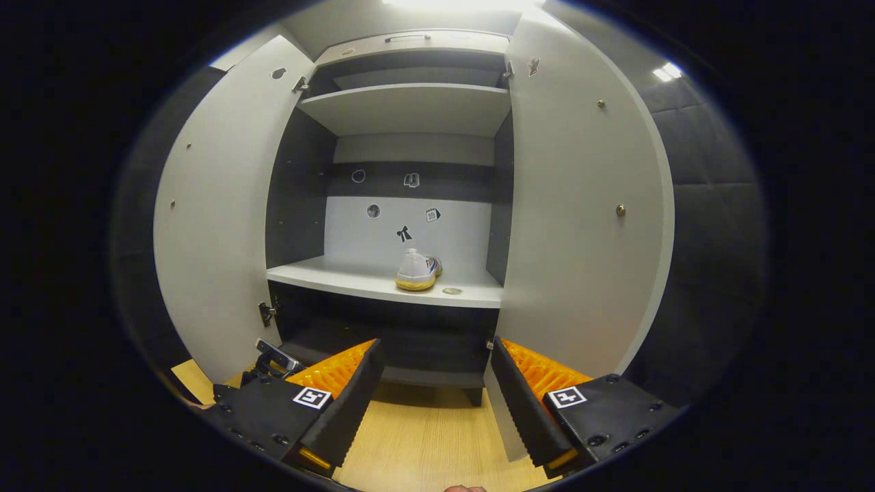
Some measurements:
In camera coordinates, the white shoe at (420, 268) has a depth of 373 mm.
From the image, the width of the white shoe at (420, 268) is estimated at 67 mm.
